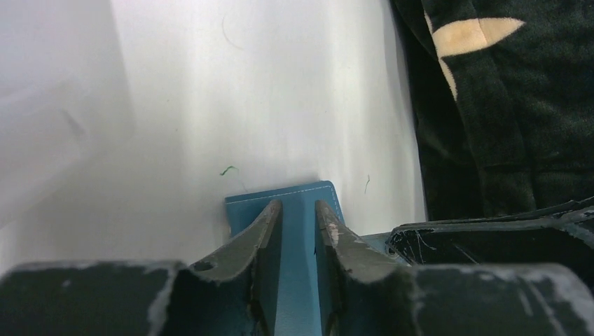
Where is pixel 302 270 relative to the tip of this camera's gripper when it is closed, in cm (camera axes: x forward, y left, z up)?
(0.4, -0.3, -3.3)

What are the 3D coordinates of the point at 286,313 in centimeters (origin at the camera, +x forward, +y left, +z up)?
(14.5, 0.7, -6.9)

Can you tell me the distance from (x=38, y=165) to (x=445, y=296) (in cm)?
12.1

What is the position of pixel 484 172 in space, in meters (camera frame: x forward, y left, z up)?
(0.292, -0.177, -0.003)

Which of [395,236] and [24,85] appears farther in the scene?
[395,236]

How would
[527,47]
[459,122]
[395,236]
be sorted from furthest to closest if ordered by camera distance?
[459,122], [527,47], [395,236]

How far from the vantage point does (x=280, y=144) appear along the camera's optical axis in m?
0.181

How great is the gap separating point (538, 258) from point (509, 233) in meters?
0.014

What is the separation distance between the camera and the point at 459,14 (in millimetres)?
275

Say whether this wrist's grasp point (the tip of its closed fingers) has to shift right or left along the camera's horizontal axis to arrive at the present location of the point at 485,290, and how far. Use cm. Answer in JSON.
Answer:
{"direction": "right", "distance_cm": 2.1}

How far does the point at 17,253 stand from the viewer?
91 mm

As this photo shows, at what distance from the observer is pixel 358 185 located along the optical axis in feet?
0.794

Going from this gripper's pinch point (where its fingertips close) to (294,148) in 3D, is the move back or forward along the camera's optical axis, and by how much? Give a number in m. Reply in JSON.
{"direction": "forward", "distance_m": 0.041}

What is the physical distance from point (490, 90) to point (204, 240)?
26.3 centimetres

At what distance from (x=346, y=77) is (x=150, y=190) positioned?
17.9 cm

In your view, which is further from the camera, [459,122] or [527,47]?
[459,122]

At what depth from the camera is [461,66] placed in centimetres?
27.0

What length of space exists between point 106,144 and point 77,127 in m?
0.011

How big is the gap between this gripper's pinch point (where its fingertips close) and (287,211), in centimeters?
0.9

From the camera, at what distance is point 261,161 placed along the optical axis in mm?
169

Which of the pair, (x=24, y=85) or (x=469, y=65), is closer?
(x=24, y=85)

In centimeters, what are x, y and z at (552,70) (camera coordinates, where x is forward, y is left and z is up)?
(24.7, -20.7, 8.1)

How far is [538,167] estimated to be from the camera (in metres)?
0.265

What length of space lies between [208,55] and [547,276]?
15.4 cm

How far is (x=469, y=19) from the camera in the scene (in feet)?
0.890

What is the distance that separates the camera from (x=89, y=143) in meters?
0.108

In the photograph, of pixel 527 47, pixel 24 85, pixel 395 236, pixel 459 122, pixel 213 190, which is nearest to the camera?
pixel 24 85
